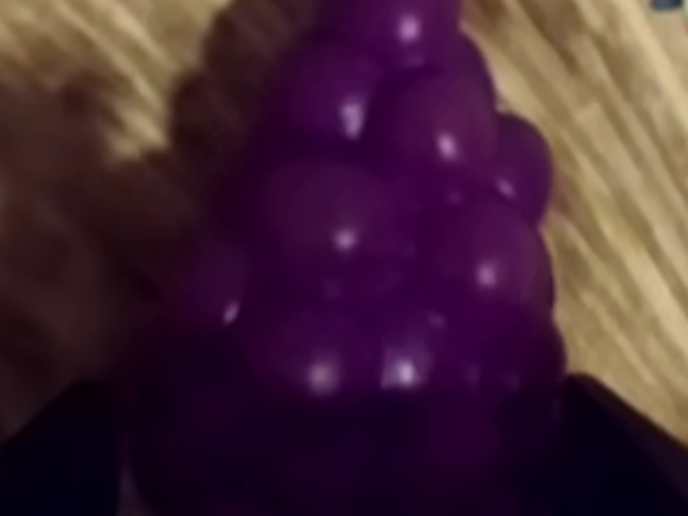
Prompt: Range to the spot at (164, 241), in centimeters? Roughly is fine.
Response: Somewhere near 14 cm.

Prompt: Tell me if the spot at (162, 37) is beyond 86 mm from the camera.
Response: Yes.

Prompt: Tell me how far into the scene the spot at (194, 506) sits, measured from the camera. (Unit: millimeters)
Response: Roughly 102 mm.

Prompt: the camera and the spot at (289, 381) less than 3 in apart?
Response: No.

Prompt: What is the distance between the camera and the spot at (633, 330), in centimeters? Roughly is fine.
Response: It's about 17 cm away.

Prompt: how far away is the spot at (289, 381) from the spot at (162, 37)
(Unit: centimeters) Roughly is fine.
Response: Straight line: 6 cm.

